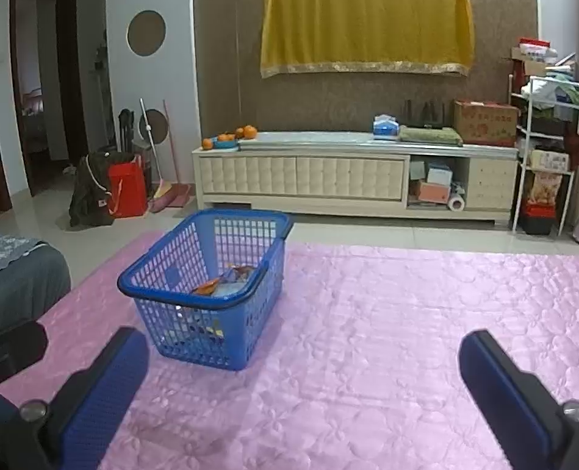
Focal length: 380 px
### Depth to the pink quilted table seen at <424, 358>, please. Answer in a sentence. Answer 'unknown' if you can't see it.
Looking through the camera, the pink quilted table seen at <424, 358> is about 1.5 ft away.

